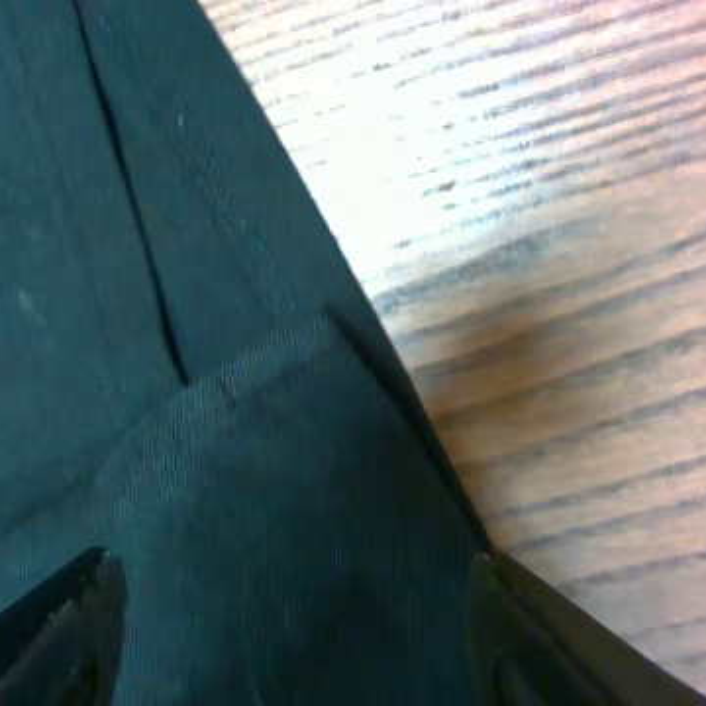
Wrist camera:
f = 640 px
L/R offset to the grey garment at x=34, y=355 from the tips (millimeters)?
Left by 59 mm.

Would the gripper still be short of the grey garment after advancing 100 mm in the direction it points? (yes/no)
No.

